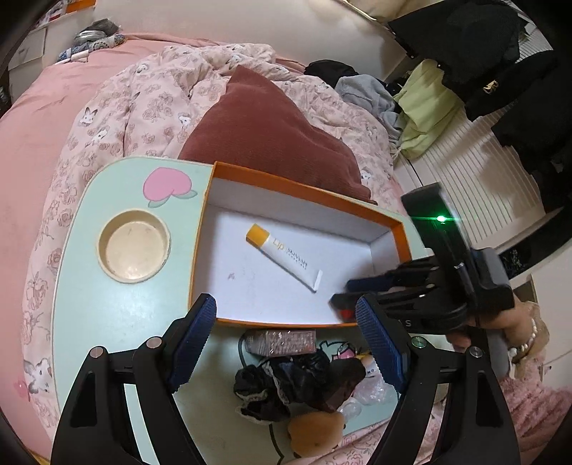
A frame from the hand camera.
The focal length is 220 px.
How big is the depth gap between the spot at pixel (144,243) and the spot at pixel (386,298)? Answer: About 2.9 centimeters
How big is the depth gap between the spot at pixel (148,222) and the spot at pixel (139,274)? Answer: About 2.8 centimeters
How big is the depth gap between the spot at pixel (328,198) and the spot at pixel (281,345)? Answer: About 7.8 centimeters
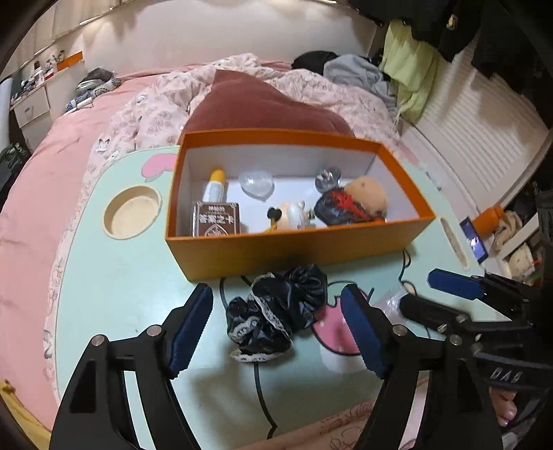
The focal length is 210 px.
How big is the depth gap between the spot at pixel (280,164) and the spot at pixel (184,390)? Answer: About 14.3 centimeters
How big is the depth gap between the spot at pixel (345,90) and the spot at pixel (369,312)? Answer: About 63.3 centimeters
